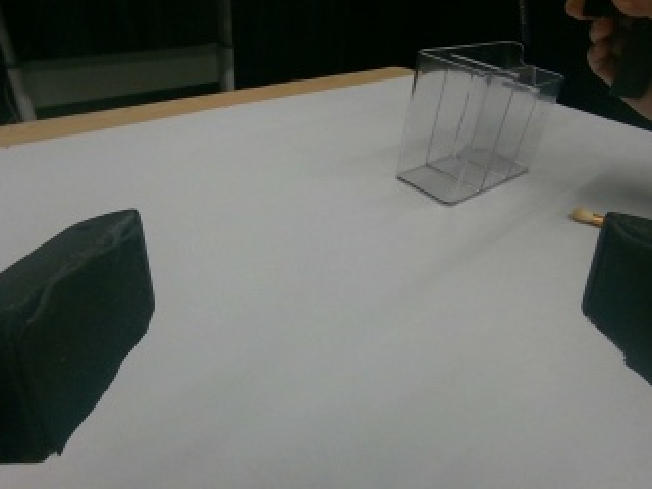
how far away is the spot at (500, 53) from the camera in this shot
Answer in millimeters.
~374 mm.
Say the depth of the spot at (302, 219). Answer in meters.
~0.311 m.
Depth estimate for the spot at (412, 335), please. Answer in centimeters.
~22.9 cm.
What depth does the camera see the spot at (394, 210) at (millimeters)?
~329 mm.
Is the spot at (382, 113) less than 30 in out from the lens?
Yes.
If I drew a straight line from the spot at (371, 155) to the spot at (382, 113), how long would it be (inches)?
~4.8 in.
